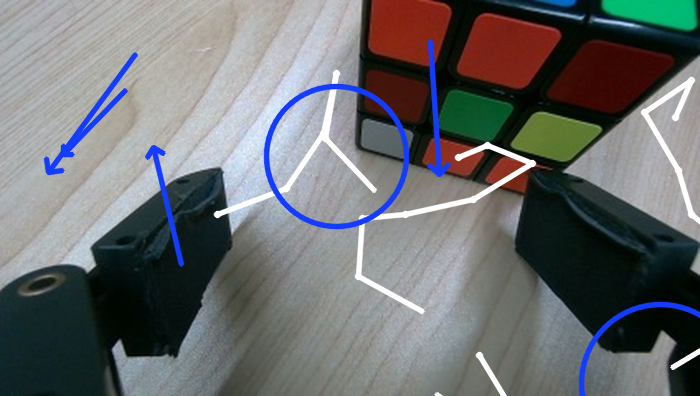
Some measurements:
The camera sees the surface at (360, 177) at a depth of 10.7cm.
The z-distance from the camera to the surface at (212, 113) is 11.7cm.
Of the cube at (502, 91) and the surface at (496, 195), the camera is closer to the cube at (502, 91).
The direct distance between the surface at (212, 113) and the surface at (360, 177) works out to 5.4cm.
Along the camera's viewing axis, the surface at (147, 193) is 10.5cm out.
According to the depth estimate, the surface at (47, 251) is 9.8cm from the camera.
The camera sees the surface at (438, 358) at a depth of 8.8cm.
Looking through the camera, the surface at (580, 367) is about 8.7cm away.
